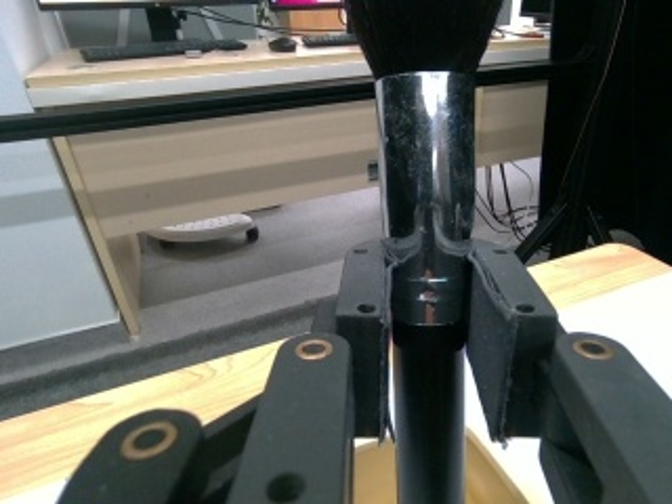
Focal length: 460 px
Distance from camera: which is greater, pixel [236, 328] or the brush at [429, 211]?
pixel [236, 328]
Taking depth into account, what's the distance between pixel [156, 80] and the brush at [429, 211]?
1.18 m
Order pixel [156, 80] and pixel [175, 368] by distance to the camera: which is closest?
pixel [156, 80]
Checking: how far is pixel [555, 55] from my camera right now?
1.13 m
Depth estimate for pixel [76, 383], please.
1.28 m
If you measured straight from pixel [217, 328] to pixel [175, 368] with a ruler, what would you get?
0.18 m
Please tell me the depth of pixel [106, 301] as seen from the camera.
1.36 m
